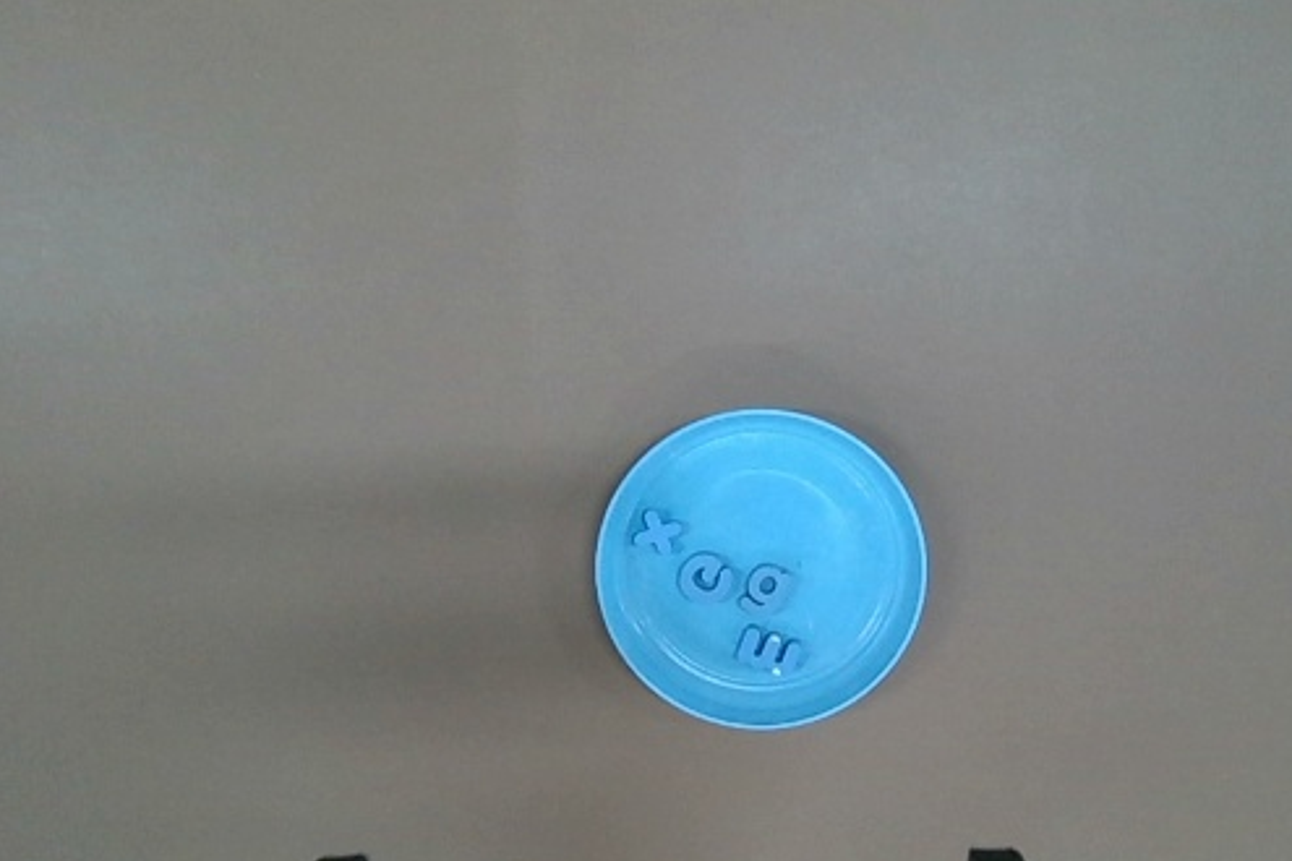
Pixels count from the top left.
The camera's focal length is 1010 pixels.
Q: Could a parallel gripper set to 0.08 meters close around the blue plate?
A: no
